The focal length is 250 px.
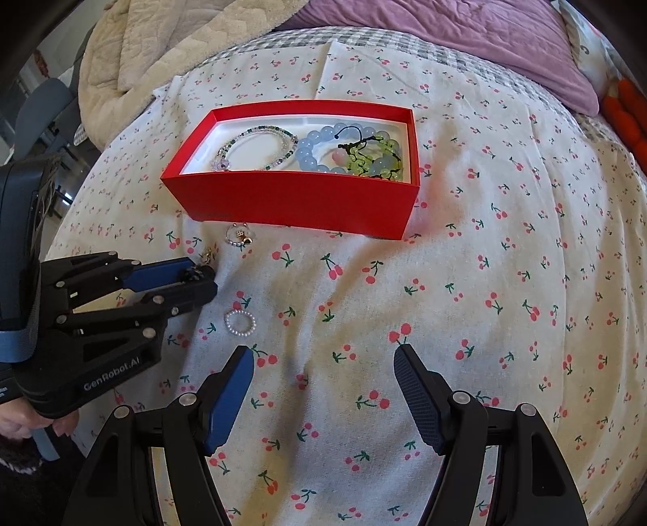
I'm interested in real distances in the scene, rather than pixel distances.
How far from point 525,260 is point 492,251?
34 mm

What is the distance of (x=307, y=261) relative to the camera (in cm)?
16.8

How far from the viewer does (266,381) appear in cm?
14.5

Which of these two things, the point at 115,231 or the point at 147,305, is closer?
the point at 147,305

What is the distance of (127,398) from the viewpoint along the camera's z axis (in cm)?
14.2

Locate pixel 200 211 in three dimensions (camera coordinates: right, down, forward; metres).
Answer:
(-0.101, -0.060, 0.180)

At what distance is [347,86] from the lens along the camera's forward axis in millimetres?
235

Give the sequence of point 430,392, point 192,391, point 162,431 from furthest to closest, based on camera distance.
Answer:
point 192,391 → point 430,392 → point 162,431

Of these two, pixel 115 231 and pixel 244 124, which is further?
pixel 115 231

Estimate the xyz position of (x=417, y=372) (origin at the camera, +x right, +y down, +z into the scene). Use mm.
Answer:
(38, 36, 93)

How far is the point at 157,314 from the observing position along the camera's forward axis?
0.365ft

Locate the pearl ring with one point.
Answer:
(240,322)

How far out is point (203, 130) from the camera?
171mm

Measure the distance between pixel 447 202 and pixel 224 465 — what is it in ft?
0.82

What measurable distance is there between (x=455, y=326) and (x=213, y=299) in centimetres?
16.4

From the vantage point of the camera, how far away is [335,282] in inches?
6.34

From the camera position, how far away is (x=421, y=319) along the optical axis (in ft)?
0.48

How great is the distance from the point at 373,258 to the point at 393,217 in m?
0.03
